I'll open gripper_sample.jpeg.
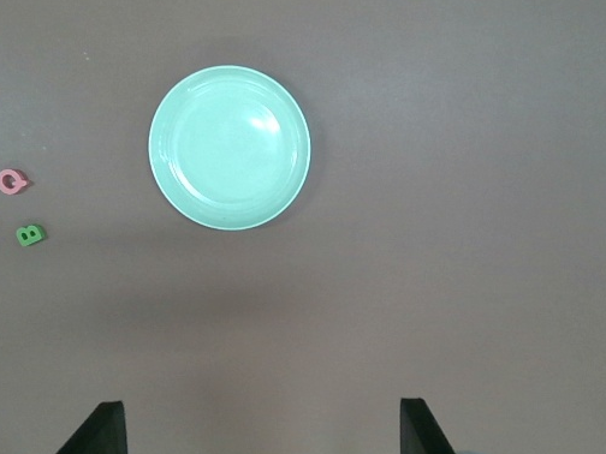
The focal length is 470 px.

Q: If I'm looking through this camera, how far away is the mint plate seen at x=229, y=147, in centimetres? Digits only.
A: 59.0
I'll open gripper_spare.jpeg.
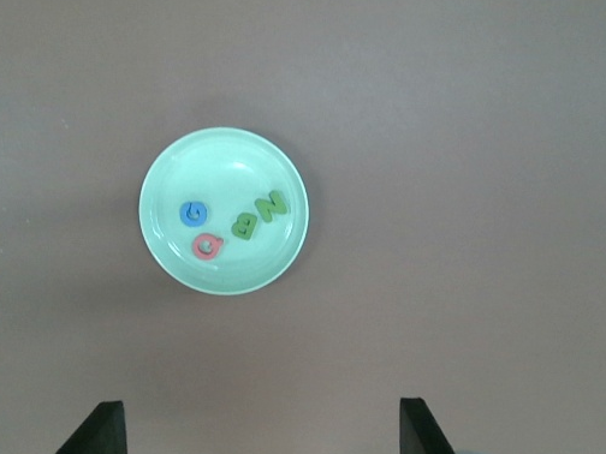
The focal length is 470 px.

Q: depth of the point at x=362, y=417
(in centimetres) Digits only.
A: 63.0
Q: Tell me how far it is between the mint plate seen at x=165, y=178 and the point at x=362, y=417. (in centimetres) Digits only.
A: 40.9
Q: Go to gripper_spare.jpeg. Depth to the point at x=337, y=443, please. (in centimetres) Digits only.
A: 63.5
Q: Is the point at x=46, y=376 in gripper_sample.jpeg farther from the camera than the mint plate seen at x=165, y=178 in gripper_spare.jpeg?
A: Yes
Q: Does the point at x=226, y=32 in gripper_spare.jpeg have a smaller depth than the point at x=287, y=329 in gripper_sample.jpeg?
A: Yes
